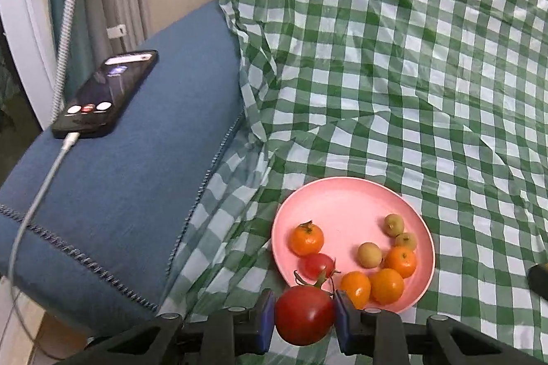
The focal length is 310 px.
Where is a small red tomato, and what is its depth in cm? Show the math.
Position in the image: (314, 263)
Endpoints: (300, 268), (334, 264)
Size in pixels = √((334 - 300)² + (268 - 264)²) = 34 px
Physical size ≈ 3.8 cm
Distance from the camera = focal length · physical size / size in pixels = 310 · 3.8 / 34 = 34.6 cm
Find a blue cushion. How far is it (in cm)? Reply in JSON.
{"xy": [120, 198], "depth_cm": 22.1}
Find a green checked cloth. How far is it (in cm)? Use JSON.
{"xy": [461, 79], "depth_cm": 53.3}
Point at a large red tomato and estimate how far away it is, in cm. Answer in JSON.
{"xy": [303, 310], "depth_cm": 13.2}
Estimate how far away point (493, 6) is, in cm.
44.9
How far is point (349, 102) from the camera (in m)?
0.550
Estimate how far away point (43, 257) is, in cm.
16.1
